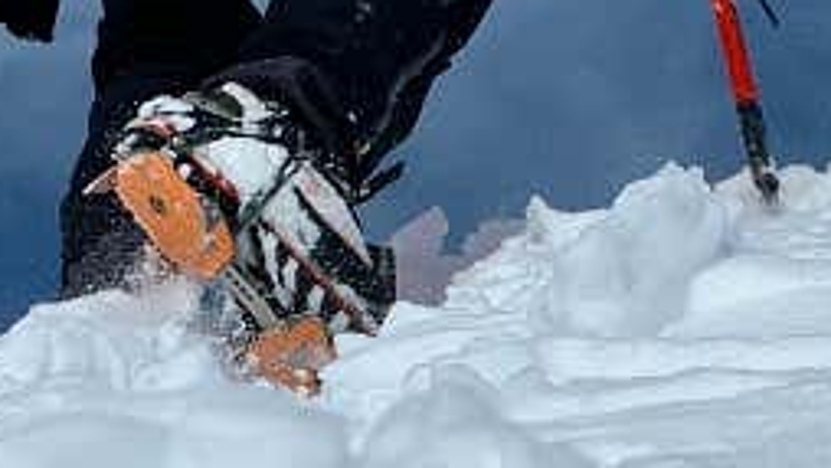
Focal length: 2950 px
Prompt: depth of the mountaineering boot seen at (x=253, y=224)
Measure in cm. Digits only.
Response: 277.0

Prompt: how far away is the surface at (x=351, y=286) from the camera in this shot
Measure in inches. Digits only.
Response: 111.0

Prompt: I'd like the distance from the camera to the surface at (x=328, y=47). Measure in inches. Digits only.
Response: 116.5

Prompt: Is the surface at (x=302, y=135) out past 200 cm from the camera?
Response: yes

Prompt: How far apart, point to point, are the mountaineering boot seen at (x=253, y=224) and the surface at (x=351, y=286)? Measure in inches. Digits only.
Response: 4.8

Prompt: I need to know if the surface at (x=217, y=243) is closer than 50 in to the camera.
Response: no

